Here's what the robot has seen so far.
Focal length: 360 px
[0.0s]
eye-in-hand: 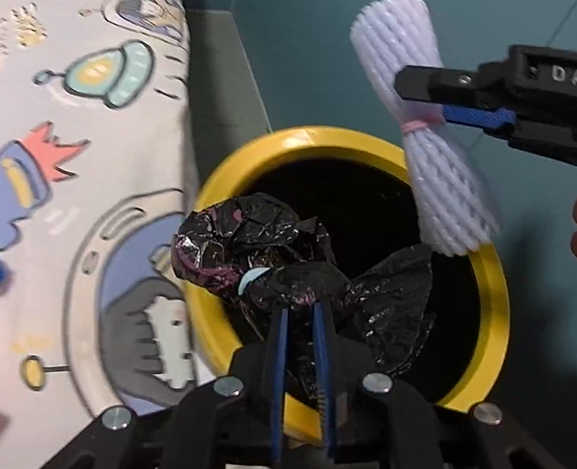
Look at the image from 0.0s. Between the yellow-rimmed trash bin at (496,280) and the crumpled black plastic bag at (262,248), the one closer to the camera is the crumpled black plastic bag.
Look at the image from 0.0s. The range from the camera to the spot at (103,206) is 30 centimetres.
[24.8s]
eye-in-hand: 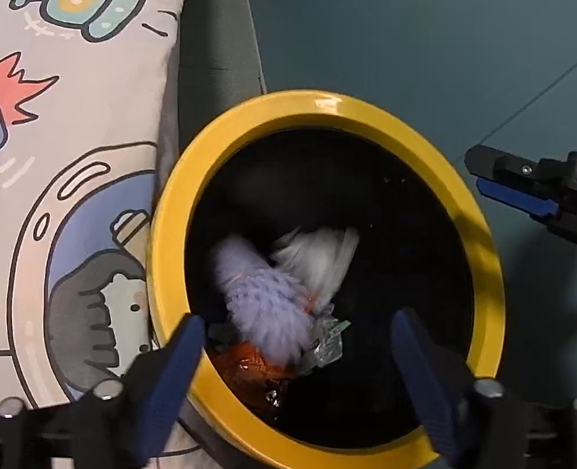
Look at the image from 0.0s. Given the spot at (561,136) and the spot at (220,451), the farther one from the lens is the spot at (561,136).
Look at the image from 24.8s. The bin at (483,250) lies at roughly 28 centimetres from the camera.
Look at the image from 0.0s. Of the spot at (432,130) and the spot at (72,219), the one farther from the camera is the spot at (72,219).
